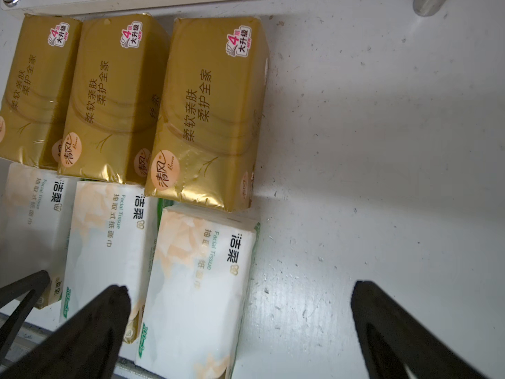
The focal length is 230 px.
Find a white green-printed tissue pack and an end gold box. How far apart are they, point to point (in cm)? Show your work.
White green-printed tissue pack: at (199, 279), depth ≈ 20.2 cm
End gold box: at (208, 129), depth ≈ 19.4 cm
Difference in the image plane ≈ 12.1 cm
Depth difference = 20.2 − 19.4 = 0.8 cm
Straight-line distance = √(difference in the image plane² + depth difference²) = √(12.1² + 0.8²) = 12.1 cm
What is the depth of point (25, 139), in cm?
24.0
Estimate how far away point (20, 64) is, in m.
0.250
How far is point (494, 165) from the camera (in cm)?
20.5
